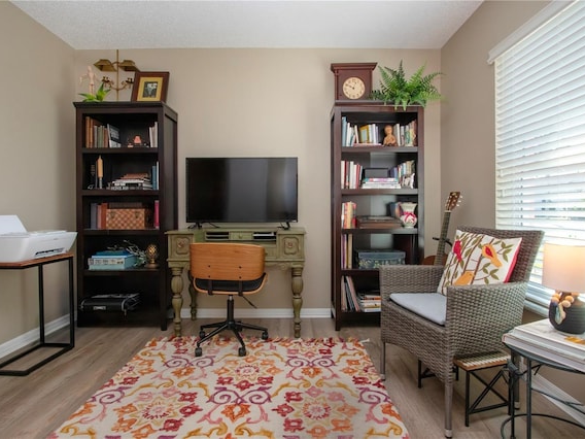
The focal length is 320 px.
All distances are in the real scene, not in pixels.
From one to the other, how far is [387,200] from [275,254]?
1.24 m

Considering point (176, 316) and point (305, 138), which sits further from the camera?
point (305, 138)

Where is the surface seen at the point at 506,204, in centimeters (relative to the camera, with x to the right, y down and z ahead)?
(145, -10, 216)

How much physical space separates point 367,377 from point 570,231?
1374 mm

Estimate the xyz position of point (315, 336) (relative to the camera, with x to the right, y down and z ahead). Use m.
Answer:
(0.19, 0.97, 2.65)

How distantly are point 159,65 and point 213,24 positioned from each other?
0.76m

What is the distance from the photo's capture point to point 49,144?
2.77m

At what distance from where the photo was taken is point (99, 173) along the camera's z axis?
2.87 m

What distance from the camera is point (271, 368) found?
208cm

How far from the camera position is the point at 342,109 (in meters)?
2.76

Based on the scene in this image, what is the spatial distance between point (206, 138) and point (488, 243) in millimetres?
2524

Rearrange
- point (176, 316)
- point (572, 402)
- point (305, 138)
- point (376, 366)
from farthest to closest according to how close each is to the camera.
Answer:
1. point (305, 138)
2. point (176, 316)
3. point (376, 366)
4. point (572, 402)

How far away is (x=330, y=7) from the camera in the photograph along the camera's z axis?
2486mm

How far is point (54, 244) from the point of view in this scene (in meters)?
2.27

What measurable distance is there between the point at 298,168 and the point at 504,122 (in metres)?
1.67

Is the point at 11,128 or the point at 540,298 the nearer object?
the point at 540,298

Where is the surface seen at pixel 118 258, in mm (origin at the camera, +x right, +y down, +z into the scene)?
(-1538, 342, 2825)

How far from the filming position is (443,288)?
1.96m

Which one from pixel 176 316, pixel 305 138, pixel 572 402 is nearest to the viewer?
pixel 572 402

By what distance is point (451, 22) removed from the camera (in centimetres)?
269

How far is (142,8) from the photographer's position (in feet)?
8.18

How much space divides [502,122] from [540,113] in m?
0.35

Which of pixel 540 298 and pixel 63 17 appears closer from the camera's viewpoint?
pixel 540 298
